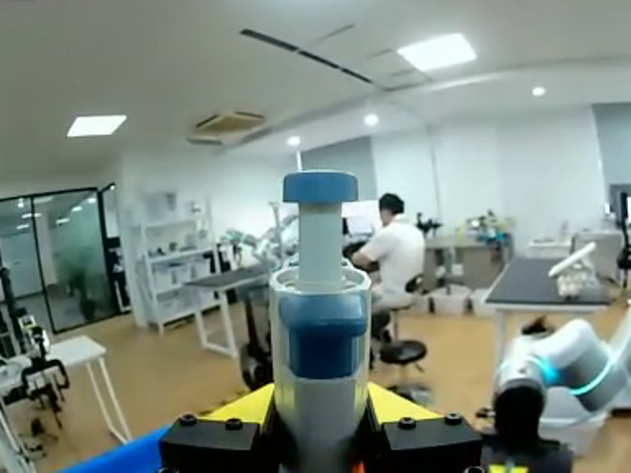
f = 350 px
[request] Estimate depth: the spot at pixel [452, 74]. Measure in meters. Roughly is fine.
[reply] about 3.3 meters
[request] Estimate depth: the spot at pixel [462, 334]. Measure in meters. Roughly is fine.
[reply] about 3.1 meters
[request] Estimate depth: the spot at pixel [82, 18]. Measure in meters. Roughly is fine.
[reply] about 1.4 meters
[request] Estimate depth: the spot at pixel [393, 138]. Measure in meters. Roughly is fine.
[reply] about 5.6 meters
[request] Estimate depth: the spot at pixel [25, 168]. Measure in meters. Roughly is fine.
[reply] about 3.6 meters
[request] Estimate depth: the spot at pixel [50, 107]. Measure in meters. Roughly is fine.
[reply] about 2.3 meters
